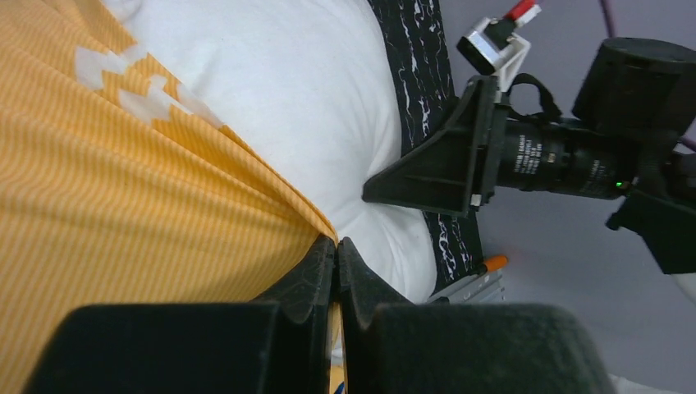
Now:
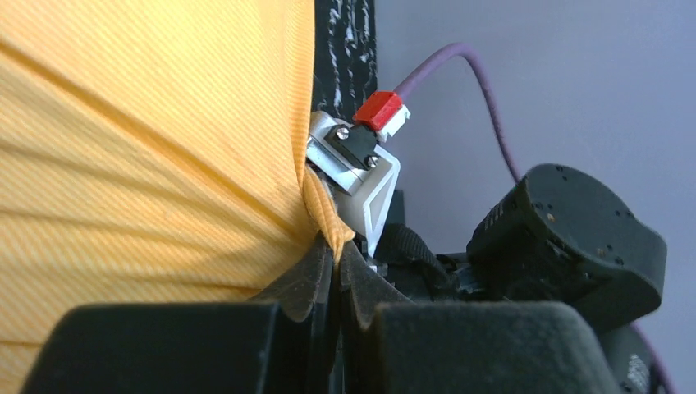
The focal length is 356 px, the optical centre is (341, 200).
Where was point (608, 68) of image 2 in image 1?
out of view
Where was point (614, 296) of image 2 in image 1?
out of view
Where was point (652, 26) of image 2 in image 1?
out of view
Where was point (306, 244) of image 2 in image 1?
moved
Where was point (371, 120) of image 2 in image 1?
moved
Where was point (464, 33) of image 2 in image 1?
out of view
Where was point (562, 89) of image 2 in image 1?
out of view
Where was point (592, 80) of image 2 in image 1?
out of view
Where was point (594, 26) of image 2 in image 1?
out of view
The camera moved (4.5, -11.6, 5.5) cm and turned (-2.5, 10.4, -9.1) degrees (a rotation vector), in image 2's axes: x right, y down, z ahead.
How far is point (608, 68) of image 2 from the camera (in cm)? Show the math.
Match in image 1: out of view, so can't triangulate
Depth: about 46.9 cm
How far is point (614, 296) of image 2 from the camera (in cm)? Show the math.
Match in image 1: out of view, so can't triangulate
Depth: about 14.7 cm
